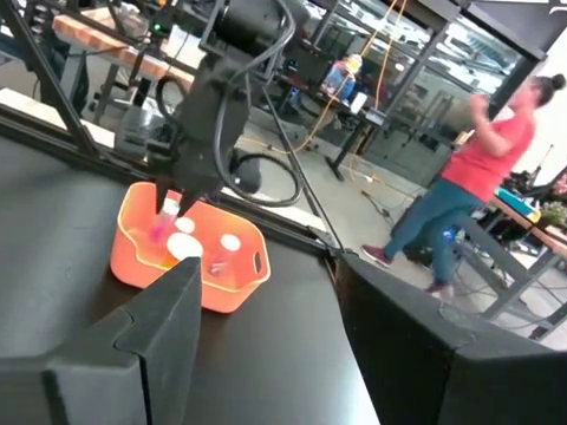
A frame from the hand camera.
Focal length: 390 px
<question>Please report the left/right offset of the orange bin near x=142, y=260 from the gripper. No need to be exact. Write numbers in words.</question>
<answer>left by five inches</answer>
<question>Would a 9 inches advance of the TCP along its approach vector fall short of the small bottle near x=228, y=247? (Y/N)</question>
<answer>Y</answer>
<question>For the small bottle near x=228, y=247, what's the left/right correction for the gripper? No need to be exact. Write numbers in words.</question>
<answer>left by one inch</answer>
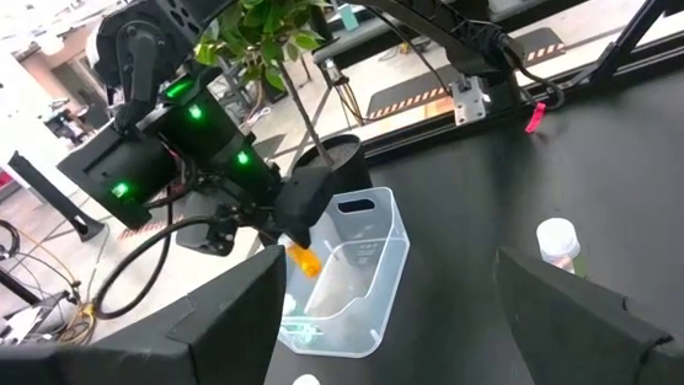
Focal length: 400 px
<question>Please report the left/right offset of the white cap near x=556, y=236 from the gripper. No need to be exact. Write numbers in words.</question>
<answer>right by seven inches</answer>
<question>Would a 6 inches advance of the TCP along its approach vector fall short of the small bottle near x=305, y=257? (Y/N)</question>
<answer>Y</answer>
<question>For the small bottle near x=305, y=257, what's the left/right correction for the gripper? No need to be exact. Write numbers in words.</question>
<answer>left by three inches</answer>
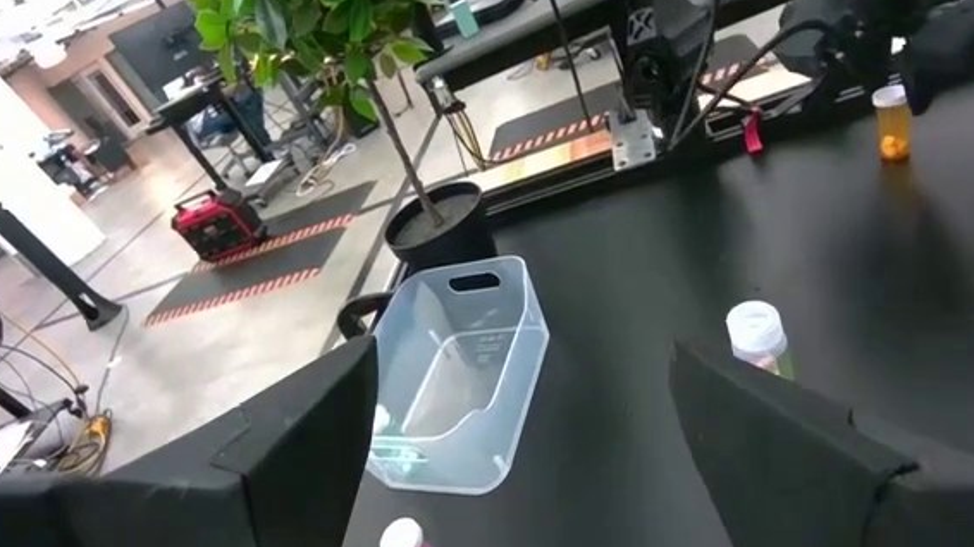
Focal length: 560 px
<question>Please report the left/right offset of the white cap near x=756, y=332 from the gripper. No need to be exact. Write numbers in words.</question>
<answer>right by seven inches</answer>
<question>Would a 5.4 inches advance of the TCP along its approach vector fall short of the white cap near x=756, y=332? (Y/N)</question>
<answer>Y</answer>
